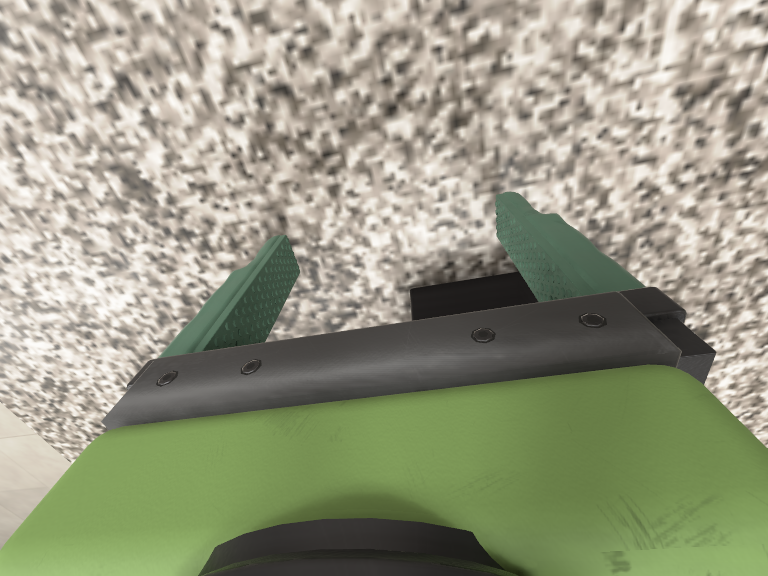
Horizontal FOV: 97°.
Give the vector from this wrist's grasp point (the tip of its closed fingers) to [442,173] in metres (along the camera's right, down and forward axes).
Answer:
(0.029, -0.035, 0.004)

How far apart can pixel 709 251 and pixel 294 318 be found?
0.882 ft

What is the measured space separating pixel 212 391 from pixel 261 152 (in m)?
0.152

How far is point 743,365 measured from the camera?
253 mm

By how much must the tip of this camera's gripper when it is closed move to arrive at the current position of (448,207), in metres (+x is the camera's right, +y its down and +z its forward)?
(0.034, -0.019, 0.014)

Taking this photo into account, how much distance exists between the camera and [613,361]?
5.7cm

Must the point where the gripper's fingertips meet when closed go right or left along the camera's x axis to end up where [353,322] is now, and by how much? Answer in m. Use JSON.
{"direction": "left", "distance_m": 0.026}

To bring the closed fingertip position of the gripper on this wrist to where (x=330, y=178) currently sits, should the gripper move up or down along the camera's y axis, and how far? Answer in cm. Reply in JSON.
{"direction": "up", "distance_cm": 3.4}

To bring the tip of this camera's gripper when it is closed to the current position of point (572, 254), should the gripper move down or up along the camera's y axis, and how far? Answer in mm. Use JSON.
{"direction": "down", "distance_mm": 18}

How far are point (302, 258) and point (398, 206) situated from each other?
70 mm

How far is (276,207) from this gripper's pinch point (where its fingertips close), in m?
0.072

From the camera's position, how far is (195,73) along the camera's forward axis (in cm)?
16.7

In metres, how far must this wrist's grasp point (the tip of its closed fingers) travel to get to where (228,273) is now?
0.117

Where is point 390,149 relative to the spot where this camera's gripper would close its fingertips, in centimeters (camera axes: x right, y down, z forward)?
(0.0, -4.6, -0.1)

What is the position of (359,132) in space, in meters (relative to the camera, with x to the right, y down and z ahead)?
(-0.013, -0.082, 0.178)

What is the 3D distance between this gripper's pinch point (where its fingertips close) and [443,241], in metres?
0.041

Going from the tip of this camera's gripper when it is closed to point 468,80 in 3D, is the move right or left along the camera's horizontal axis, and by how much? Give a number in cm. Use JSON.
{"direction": "right", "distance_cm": 3.7}

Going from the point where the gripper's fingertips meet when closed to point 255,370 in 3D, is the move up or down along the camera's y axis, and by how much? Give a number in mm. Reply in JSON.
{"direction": "down", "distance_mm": 46}

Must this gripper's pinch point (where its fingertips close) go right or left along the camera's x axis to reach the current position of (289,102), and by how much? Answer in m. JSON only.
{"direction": "left", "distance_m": 0.052}

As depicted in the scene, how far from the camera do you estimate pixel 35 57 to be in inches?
6.52
